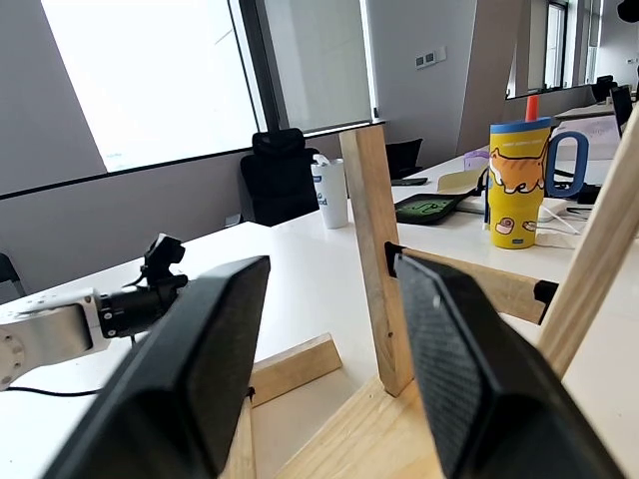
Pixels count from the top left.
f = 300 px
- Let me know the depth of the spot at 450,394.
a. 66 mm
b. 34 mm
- a
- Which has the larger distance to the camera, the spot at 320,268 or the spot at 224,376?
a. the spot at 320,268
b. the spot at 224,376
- a
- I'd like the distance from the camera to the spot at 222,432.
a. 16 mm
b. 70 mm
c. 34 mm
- b
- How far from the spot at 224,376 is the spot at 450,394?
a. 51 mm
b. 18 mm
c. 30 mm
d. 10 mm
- a
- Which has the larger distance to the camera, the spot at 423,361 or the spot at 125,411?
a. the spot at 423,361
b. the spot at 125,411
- a
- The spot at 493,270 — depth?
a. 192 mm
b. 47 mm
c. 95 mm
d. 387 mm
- a
